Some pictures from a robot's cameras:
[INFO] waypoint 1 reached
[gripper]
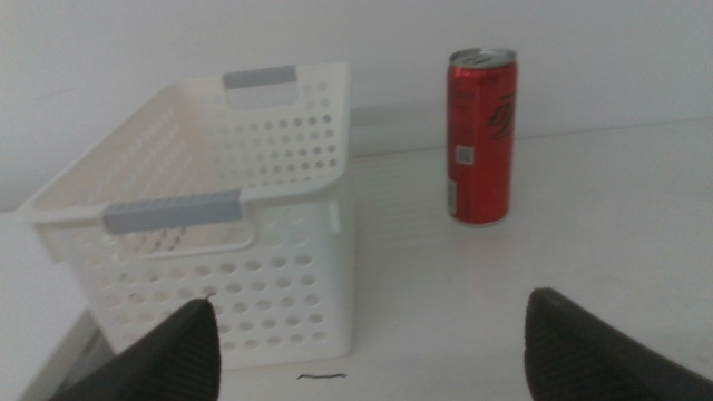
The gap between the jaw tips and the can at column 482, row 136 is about 0.316 metres.
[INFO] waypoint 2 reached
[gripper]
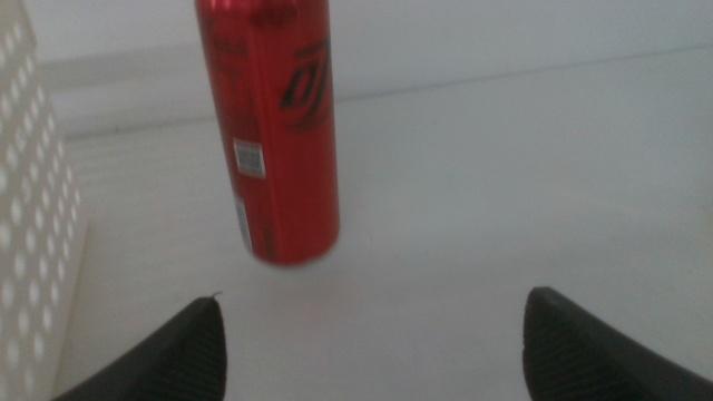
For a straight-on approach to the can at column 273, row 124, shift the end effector 0.040 metres to the left and 0.025 metres up.
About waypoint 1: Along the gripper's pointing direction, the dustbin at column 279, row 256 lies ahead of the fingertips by 0.143 metres.
